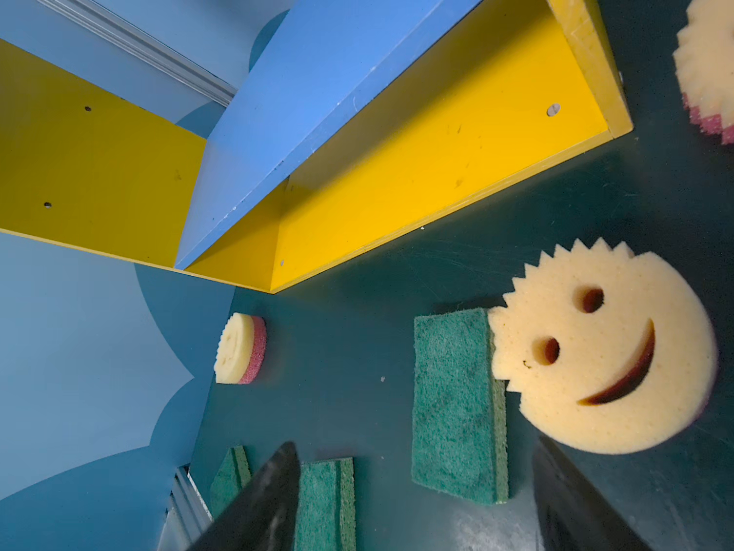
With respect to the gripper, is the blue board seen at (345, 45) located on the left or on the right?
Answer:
left
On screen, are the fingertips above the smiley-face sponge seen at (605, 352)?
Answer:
No.
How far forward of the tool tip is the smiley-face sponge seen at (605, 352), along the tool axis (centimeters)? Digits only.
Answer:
6.4
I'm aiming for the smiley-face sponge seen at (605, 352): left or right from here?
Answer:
right
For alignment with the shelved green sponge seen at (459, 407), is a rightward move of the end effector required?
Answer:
Yes.
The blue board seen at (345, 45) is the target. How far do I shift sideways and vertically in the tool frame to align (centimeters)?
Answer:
left 3.8 / up 11.2
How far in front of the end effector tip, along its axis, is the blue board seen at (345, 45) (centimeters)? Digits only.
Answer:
18.9
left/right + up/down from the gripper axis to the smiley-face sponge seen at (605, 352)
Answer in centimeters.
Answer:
right 9.8 / down 2.0
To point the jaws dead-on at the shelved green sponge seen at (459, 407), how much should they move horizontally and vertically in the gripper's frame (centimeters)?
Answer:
right 3.7 / down 9.7
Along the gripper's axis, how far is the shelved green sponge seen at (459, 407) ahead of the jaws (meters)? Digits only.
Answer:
0.101
